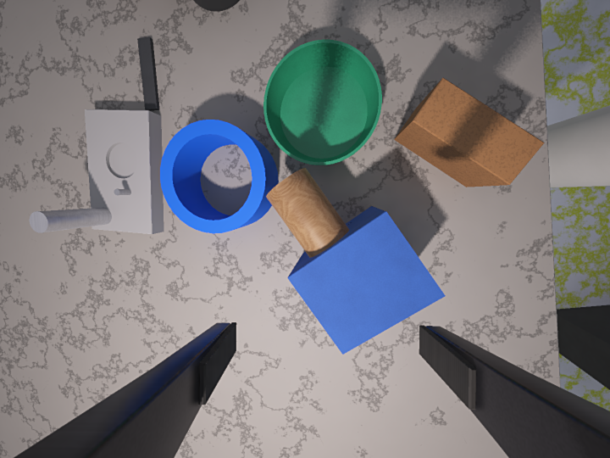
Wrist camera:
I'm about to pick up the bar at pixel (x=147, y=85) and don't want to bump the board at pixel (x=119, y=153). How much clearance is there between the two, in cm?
0.5
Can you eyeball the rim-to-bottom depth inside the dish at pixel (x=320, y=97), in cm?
2.6
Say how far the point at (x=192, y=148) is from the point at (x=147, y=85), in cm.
10.0
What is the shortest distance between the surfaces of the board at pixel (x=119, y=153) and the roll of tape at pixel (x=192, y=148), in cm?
3.3
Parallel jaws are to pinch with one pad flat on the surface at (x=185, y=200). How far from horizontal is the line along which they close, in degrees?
1
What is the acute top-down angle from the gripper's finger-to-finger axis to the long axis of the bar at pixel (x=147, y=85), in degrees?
88
